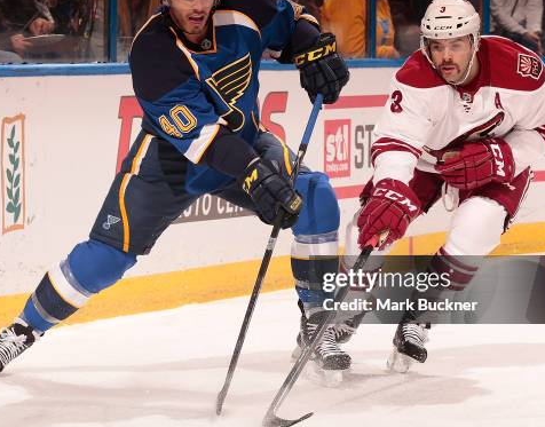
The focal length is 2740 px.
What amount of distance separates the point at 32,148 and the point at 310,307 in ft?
5.53

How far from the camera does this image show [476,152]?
308 inches

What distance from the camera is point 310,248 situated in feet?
25.6

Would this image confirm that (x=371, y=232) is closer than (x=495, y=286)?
Yes

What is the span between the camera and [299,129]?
11.0 m

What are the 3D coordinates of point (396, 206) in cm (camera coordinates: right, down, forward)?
(33, -2, 731)

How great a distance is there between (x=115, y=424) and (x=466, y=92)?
1.55 metres

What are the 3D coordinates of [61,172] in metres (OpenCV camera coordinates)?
(-0.73, -0.14, 9.44)

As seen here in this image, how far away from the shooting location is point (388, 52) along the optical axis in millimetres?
12039

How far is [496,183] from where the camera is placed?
797cm

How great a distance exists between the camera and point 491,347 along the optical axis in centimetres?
881

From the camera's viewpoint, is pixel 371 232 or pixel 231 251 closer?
pixel 371 232

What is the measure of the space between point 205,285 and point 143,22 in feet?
3.37

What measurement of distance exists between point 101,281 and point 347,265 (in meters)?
0.71

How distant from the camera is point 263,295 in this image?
1062 cm

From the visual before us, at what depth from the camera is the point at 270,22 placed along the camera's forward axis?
7.80 metres

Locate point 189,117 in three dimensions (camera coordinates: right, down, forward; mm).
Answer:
(-221, -256, 7284)

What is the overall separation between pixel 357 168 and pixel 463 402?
4.18m

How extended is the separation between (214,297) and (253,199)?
341 centimetres

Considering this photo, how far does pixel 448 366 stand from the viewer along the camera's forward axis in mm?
8285

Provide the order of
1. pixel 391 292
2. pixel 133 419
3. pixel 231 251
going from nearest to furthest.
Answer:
pixel 133 419, pixel 391 292, pixel 231 251

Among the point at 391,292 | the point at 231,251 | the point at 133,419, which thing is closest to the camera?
the point at 133,419

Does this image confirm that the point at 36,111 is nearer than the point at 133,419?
No
